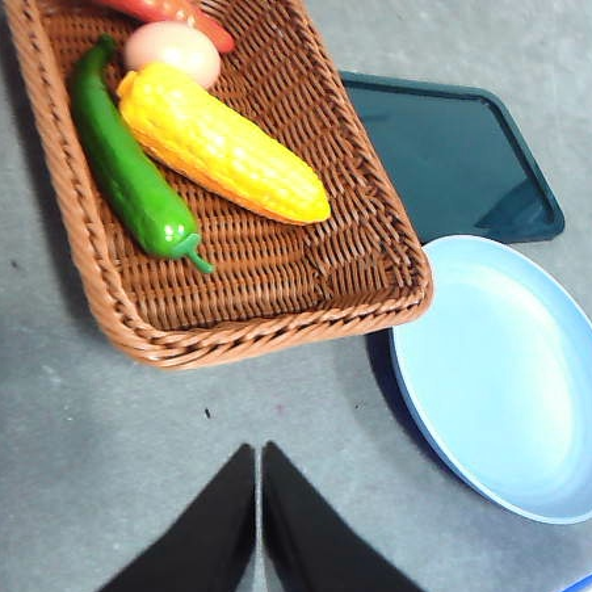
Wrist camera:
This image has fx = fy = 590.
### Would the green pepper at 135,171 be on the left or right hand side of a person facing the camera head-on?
Right

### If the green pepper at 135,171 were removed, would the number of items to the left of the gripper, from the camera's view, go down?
Yes

